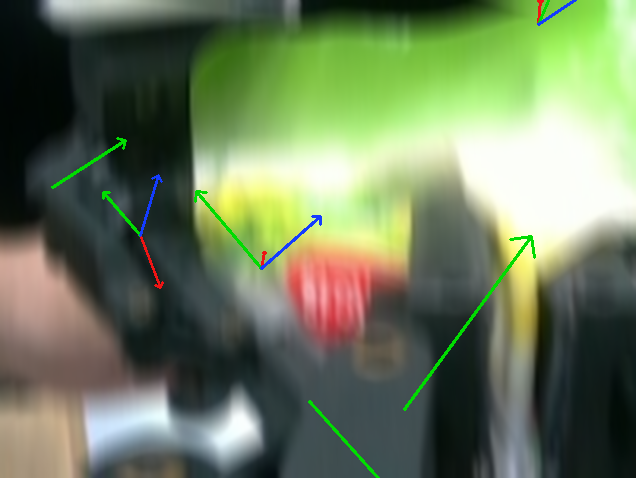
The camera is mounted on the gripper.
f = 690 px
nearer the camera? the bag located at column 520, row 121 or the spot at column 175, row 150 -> bag located at column 520, row 121
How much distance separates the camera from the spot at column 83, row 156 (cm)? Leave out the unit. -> 20.3
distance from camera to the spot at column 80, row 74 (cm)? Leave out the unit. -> 19.0
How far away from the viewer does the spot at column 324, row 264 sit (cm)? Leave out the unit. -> 12.2
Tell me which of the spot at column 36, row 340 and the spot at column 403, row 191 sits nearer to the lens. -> spot at column 403, row 191
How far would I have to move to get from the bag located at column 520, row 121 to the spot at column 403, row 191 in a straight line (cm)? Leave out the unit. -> 2.2
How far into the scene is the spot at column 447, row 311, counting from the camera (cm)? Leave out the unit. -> 7.4
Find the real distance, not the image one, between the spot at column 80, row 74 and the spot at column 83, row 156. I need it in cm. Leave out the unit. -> 2.4
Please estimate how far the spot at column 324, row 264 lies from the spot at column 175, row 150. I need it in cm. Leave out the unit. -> 9.7
